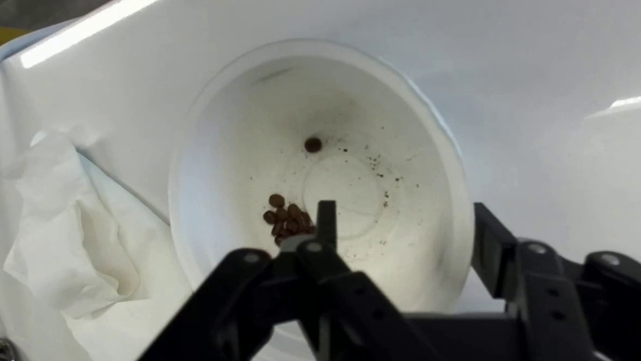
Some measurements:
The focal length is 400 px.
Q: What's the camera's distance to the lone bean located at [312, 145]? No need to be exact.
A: approx. 0.21 meters
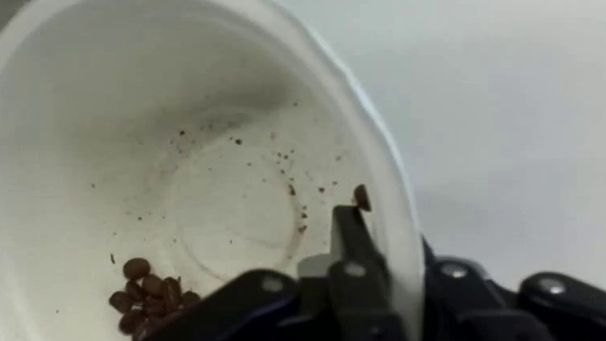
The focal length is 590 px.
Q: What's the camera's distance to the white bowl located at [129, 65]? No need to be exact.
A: approx. 0.18 meters
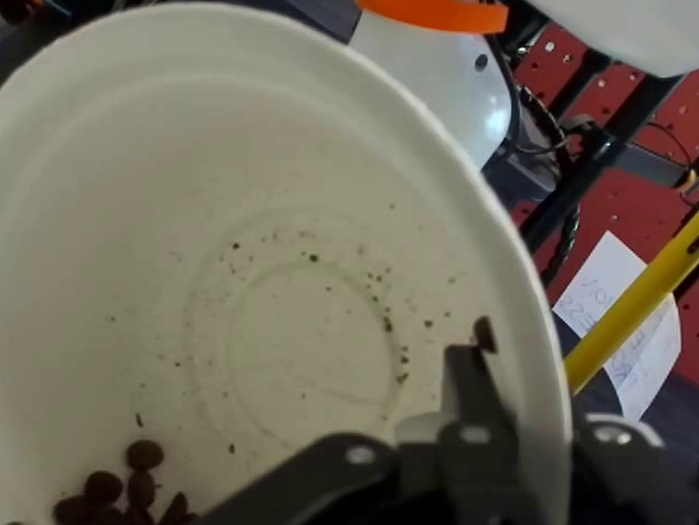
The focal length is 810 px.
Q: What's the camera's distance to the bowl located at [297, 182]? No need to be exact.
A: approx. 0.19 meters
